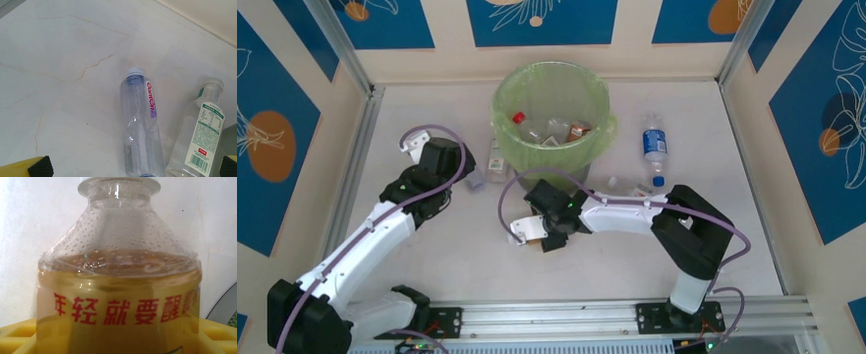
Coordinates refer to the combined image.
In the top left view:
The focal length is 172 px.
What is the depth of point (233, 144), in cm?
29.1
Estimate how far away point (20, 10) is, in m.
0.33
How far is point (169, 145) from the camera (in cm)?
29.7
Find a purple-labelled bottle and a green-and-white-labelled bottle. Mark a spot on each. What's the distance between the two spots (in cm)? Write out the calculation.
Purple-labelled bottle: at (140, 136), depth ~ 24.3 cm
Green-and-white-labelled bottle: at (202, 140), depth ~ 24.3 cm
Gap in the image plane ~ 8.7 cm
Depth gap = 24.3 - 24.3 = 0.0 cm
Straight-line distance = sqrt(gap in the image plane**2 + depth gap**2) = sqrt(8.7**2 + 0.0**2) = 8.7 cm
